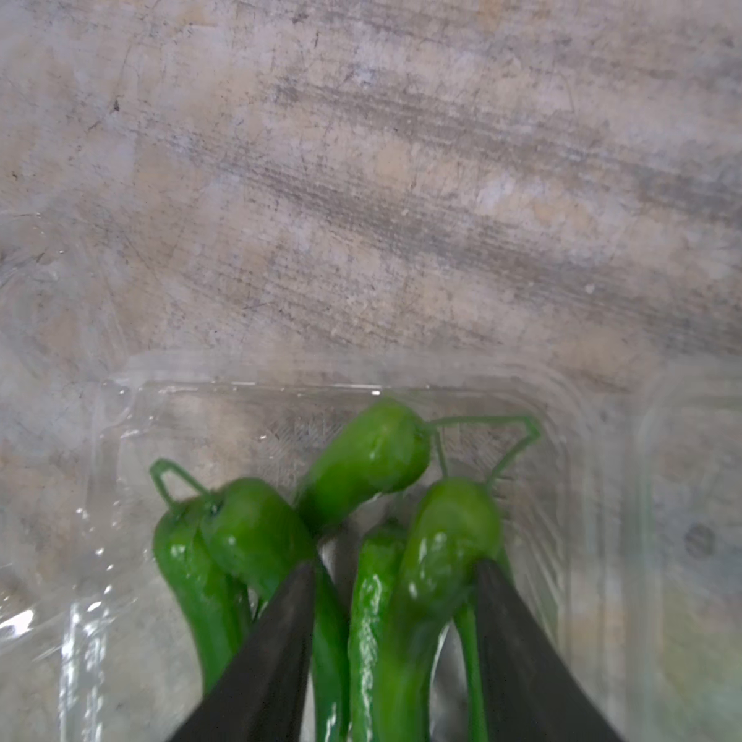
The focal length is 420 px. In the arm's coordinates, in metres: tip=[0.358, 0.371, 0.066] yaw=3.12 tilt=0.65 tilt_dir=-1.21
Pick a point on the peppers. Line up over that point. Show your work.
Peppers: pixel (423, 564)
Spot straight below the gripper: (397, 589)
Offset right in the image ~ 0.007 m
Offset up in the image ~ 0.007 m
Image right, in the arm's axes = (cos(yaw), sin(yaw)) = (cos(3.12), sin(3.12)) = (-1.000, 0.022)
Image up, in the arm's axes = (-sin(yaw), cos(yaw)) = (-0.022, -1.000)
Move = offset right * image right + offset up * image up = 0.007 * (-1.000, 0.022) + 0.007 * (-0.022, -1.000) = (-0.007, -0.007) m
Target = tip + move = (0.358, 0.371) + (-0.007, -0.007) = (0.351, 0.364) m
Length of the move = sqrt((-0.007)**2 + (-0.007)**2) = 0.010 m
Lined up before the move (within 0.02 m)? 0.010 < 0.02, so yes
